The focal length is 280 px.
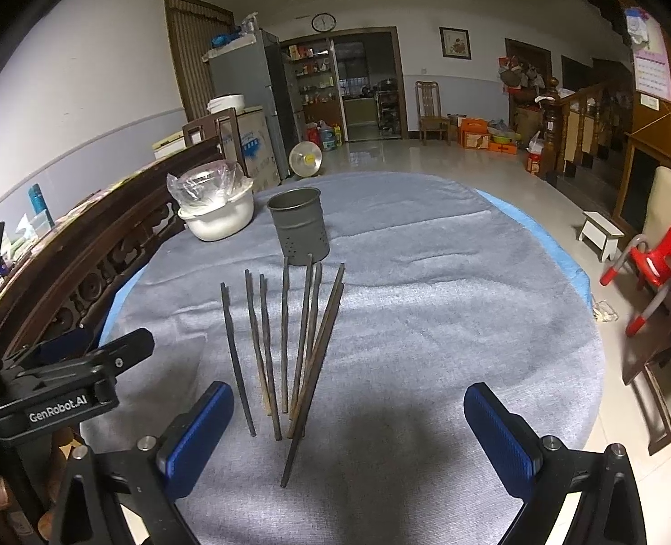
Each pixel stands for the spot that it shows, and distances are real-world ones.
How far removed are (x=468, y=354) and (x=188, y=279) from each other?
0.455 metres

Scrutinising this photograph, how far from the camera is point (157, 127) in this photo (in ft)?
5.338

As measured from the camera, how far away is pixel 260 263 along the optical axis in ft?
1.455

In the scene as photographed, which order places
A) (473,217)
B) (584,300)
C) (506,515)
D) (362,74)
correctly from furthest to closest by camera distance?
1. (362,74)
2. (473,217)
3. (584,300)
4. (506,515)

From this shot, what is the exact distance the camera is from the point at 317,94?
3848 mm

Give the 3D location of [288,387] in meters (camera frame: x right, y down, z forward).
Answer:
(-0.047, 0.113, 0.256)

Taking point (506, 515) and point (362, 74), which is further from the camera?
point (362, 74)

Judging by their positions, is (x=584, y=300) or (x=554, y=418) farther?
(x=584, y=300)

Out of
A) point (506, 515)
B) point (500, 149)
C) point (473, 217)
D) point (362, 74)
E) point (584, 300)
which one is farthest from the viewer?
point (362, 74)

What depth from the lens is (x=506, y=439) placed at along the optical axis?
6.3cm

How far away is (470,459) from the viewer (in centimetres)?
16.7

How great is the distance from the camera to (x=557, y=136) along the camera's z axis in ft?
6.327

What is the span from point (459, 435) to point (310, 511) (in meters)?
0.138

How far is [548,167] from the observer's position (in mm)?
2207

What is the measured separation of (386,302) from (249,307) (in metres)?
0.179

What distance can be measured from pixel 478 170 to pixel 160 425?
3.174m

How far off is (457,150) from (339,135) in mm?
1807

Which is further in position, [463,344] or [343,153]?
[343,153]

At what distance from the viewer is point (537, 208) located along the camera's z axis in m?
1.772

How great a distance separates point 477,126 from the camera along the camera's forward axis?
328.6 cm

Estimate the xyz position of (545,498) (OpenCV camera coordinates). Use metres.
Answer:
(0.050, 0.052, 0.034)

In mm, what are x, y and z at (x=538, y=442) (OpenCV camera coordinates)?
(61, 49, 55)

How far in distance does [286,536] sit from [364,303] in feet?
0.870
